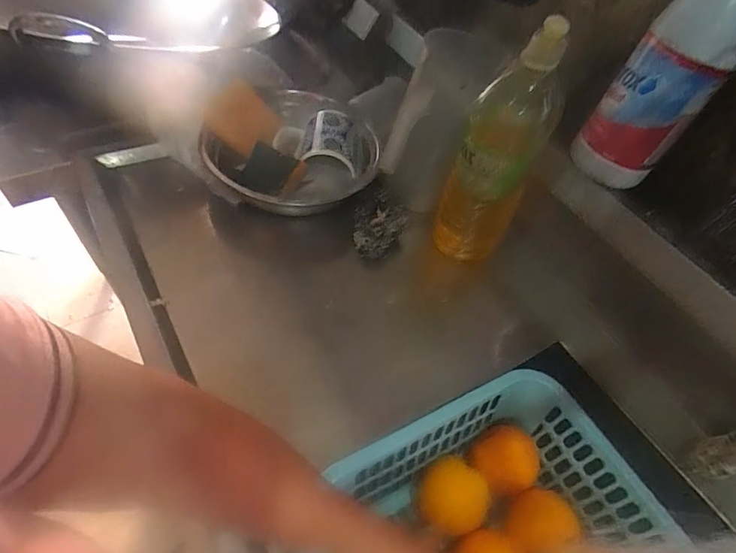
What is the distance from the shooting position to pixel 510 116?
1.523ft

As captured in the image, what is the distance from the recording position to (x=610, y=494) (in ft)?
1.558

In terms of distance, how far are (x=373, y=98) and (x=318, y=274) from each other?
0.301 m

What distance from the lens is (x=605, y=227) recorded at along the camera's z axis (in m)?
0.526

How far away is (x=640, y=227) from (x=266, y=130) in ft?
1.749

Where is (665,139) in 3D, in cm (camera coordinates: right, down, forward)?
(31.1, -14.3, 47.4)

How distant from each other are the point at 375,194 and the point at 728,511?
521mm

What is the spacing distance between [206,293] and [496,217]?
0.432 m

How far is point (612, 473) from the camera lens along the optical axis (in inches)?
18.65

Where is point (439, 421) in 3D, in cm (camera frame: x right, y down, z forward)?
(7.4, 15.0, 47.0)

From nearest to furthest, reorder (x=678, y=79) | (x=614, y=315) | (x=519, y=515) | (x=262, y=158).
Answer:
(x=678, y=79) < (x=519, y=515) < (x=614, y=315) < (x=262, y=158)

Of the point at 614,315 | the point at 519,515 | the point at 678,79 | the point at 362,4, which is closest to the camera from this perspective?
the point at 678,79

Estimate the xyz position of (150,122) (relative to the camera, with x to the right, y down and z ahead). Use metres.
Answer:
(-0.313, -0.221, 0.652)

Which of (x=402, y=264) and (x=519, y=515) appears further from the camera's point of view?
(x=402, y=264)

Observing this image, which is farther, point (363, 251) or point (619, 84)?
point (363, 251)

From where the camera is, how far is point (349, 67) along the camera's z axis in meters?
0.934

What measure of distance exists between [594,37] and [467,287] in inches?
13.82

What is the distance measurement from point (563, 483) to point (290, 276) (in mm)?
446

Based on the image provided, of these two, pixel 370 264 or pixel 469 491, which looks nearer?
pixel 469 491

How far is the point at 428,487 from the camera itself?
50.1 centimetres

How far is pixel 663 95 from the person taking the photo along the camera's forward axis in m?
0.447

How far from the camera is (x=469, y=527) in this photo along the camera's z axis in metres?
0.487

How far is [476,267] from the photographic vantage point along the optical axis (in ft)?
2.123
